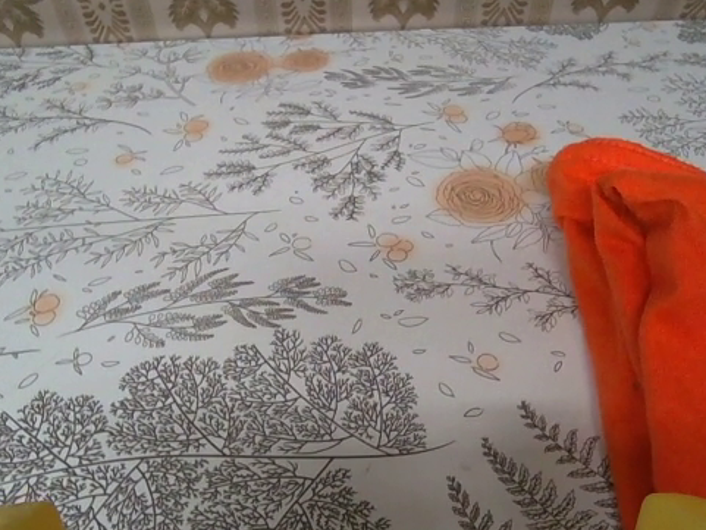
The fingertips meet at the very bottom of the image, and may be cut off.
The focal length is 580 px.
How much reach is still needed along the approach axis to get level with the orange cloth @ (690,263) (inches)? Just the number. 3.4
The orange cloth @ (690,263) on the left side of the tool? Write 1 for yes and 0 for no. 0
